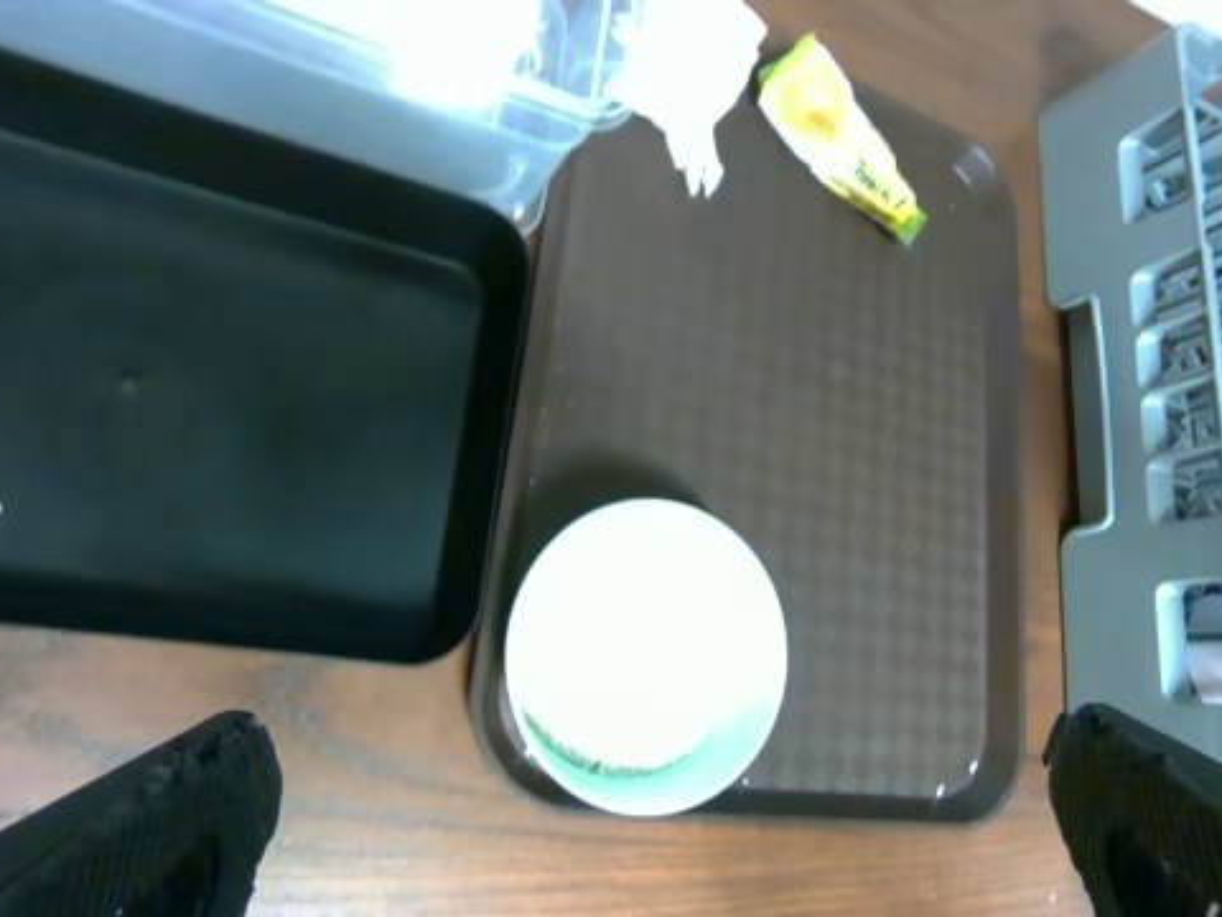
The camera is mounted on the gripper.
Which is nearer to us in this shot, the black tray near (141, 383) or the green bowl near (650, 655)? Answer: The black tray is closer to the camera.
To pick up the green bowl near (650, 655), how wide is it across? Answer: That'd be about 11.5 centimetres.
